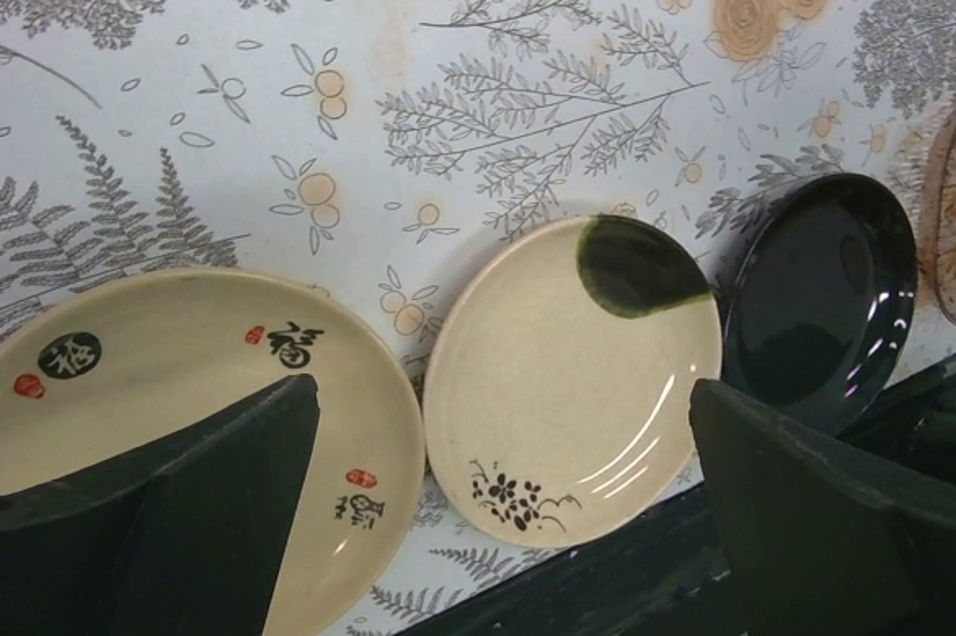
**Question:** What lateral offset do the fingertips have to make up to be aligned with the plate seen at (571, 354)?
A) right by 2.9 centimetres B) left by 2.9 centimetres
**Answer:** A

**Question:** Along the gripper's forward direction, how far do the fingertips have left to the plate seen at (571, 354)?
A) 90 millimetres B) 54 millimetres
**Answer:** A

